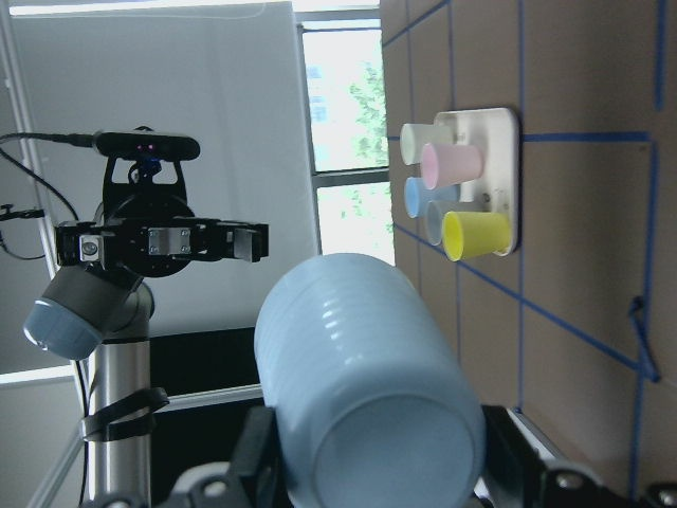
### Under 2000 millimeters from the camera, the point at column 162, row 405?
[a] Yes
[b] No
[a] Yes

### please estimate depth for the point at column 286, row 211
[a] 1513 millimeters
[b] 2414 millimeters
[b] 2414 millimeters

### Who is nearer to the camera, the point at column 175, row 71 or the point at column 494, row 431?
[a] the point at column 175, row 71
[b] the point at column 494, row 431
[b] the point at column 494, row 431

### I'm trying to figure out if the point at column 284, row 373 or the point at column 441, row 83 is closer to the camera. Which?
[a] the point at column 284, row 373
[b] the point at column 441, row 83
[a] the point at column 284, row 373

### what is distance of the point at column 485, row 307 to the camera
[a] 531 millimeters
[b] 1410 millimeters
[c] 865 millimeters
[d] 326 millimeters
[c] 865 millimeters

